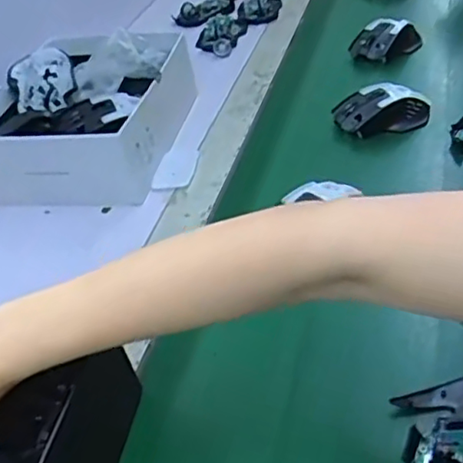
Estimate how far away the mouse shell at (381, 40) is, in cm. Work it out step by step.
Edge pixels: (348, 52), (416, 29)
Actual size ≈ 9.6 cm
Apparent size = √((416 − 348)² + (52 − 29)²) = 72 px
Focal length ≈ 610 px
Depth = focal length × actual size ÷ apparent size = 610 × 9.6 ÷ 72 = 81.3 cm
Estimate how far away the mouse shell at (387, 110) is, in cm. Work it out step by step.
Edge pixels: (332, 116), (430, 102)
Actual size ≈ 11.3 cm
Apparent size = √((430 − 332)² + (116 − 102)²) = 99 px
Depth = focal length × actual size ÷ apparent size = 610 × 11.3 ÷ 99 = 69.6 cm
